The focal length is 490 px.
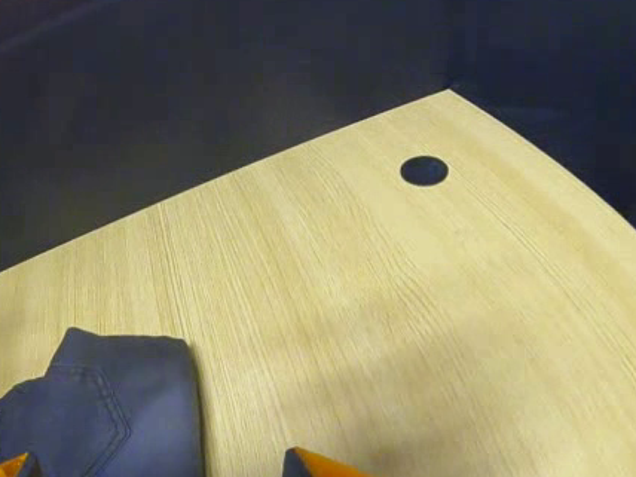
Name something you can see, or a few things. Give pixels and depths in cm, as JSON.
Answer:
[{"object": "jeans", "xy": [115, 452], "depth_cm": 28.5}, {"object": "table", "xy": [456, 342], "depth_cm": 36.0}]

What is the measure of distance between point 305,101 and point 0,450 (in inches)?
21.20

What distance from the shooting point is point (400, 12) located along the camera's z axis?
507mm

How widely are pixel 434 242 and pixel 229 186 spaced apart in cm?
27.5

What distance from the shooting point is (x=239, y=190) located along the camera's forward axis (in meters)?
0.577

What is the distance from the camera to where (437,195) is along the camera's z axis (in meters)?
0.505

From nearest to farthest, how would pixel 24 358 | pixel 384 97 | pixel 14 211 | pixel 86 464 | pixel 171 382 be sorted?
pixel 86 464
pixel 171 382
pixel 24 358
pixel 14 211
pixel 384 97

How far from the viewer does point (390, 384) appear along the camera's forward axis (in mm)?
345

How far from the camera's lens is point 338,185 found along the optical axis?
0.547 meters

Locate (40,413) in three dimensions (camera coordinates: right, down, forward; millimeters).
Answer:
(-199, 152, 288)

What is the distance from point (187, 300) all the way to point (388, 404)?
235 mm

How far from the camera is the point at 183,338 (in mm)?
422

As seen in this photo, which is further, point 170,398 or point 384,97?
point 384,97

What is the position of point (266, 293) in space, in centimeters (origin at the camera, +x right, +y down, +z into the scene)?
(-4.8, 5.9, 44.6)

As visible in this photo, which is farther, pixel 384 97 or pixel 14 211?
pixel 384 97

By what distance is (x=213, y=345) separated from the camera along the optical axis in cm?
40.8

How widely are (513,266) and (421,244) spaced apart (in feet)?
0.310

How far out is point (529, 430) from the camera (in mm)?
294
